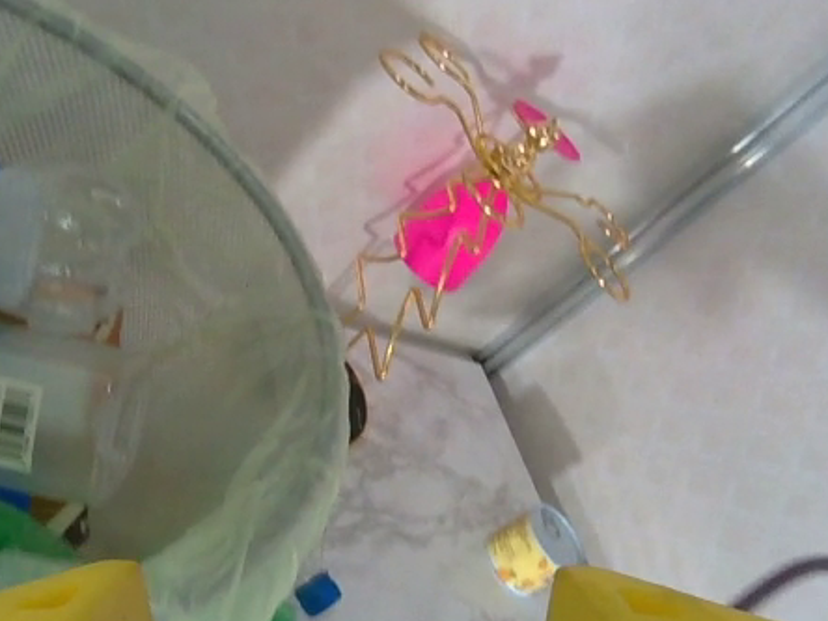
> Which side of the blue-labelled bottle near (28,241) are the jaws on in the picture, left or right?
right
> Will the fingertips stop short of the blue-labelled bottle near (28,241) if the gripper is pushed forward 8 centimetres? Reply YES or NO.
YES
